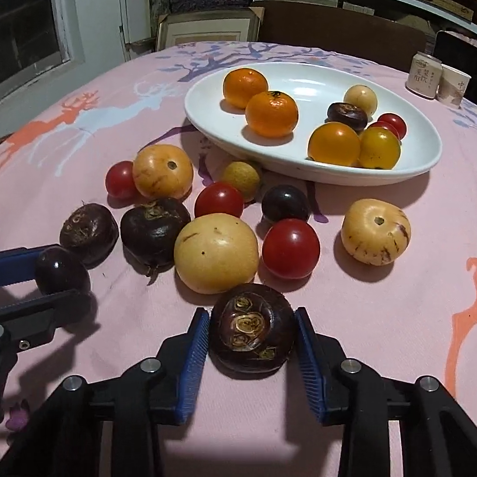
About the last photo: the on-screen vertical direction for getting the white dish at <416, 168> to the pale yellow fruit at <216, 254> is down
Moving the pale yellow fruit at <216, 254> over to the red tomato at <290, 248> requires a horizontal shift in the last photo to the right.
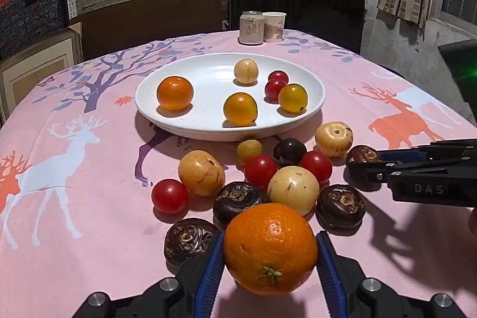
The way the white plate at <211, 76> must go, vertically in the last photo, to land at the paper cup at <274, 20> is up.
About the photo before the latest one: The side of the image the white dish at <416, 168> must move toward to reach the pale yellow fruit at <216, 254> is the left.
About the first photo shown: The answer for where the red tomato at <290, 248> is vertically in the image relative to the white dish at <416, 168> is down.
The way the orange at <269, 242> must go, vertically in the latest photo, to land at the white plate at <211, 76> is up.
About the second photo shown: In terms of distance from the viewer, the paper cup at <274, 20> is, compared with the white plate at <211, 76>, farther.
